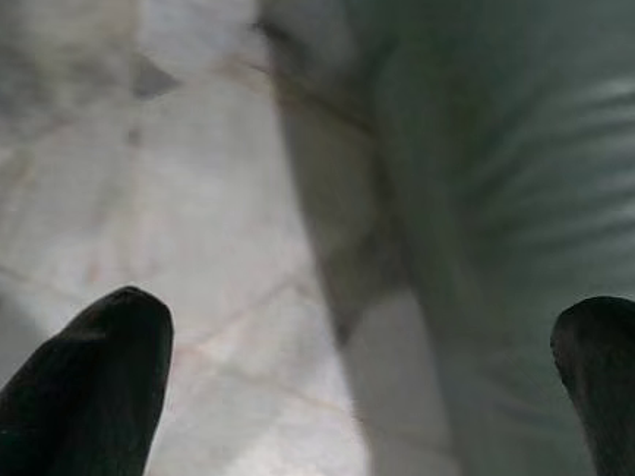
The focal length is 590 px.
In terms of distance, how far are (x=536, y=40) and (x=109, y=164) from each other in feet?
1.666

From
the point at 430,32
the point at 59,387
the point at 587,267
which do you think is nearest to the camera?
the point at 59,387

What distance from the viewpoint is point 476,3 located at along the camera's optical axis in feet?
1.131

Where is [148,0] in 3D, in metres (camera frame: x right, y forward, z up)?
(-0.200, 0.730, 0.279)

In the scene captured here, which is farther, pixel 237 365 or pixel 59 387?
pixel 237 365

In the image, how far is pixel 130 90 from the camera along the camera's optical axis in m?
0.703

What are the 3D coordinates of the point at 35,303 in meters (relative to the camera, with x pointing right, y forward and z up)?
(-0.305, 0.649, -0.072)

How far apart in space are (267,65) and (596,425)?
0.713 metres

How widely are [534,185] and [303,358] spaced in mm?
427

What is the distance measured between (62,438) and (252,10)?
76.8 cm

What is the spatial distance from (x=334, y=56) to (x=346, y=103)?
0.064 m

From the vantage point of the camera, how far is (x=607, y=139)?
300 mm

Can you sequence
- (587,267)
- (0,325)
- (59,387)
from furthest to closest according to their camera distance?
(0,325) → (587,267) → (59,387)

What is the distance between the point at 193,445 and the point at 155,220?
0.834 feet

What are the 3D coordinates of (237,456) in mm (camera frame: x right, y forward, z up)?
(-88, 656, -242)

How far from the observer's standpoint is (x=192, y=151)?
0.706 meters

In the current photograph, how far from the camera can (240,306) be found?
2.260 feet

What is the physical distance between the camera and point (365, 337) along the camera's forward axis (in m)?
0.712

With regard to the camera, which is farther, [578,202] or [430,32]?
[430,32]

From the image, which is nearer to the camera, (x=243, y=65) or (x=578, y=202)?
(x=578, y=202)

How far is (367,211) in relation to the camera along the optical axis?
75.2 centimetres

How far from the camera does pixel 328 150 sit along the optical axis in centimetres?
75.6

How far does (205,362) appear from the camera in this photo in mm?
671
